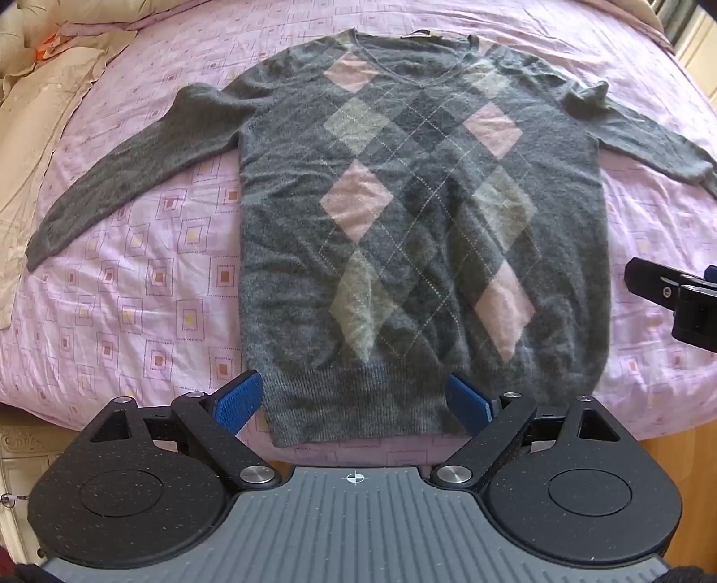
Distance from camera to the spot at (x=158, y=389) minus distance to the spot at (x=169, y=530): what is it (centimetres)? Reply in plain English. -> It's 22.9 centimetres farther away.
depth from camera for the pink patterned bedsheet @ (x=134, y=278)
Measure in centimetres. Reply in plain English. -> Its depth is about 29.1 centimetres.
